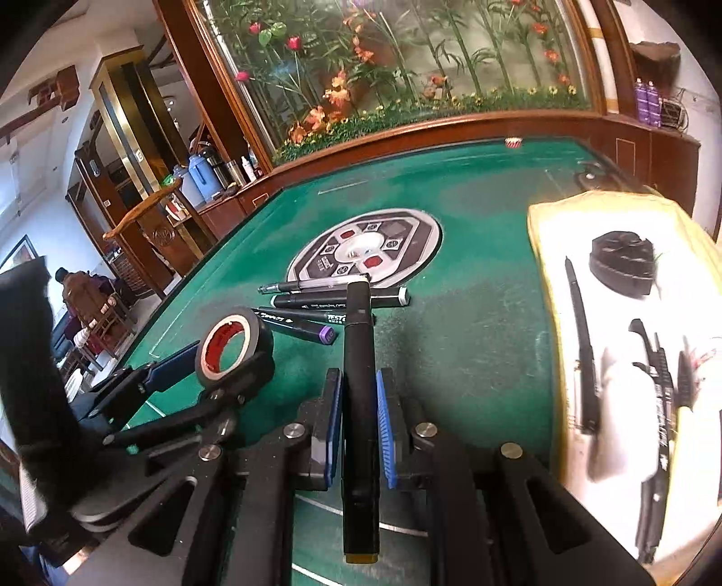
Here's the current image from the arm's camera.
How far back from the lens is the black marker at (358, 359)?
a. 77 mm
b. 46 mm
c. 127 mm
c
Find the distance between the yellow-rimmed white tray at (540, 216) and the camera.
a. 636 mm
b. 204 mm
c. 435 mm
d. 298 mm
b
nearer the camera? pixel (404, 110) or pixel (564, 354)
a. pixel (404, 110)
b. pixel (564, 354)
b
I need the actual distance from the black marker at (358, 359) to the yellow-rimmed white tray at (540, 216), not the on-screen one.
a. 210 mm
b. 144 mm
a
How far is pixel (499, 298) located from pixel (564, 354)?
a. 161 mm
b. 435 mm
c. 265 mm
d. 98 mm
d
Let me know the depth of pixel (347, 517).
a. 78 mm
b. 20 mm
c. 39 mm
a
